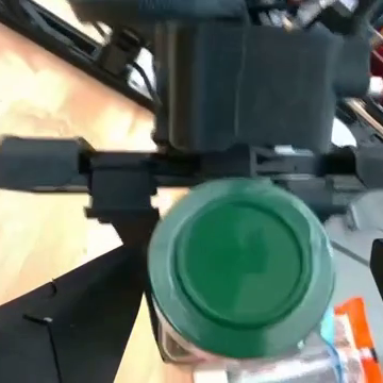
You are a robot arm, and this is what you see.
what depth is the green lid at (x=239, y=255) at
Answer in a sentence. From the viewpoint of this photo, the green lid at (x=239, y=255) is 8.0 centimetres away.
To grasp the green lid at (x=239, y=255), what opening width is needed? Answer in a sentence. A gripper closing on the green lid at (x=239, y=255) needs an opening of about 4.3 centimetres.
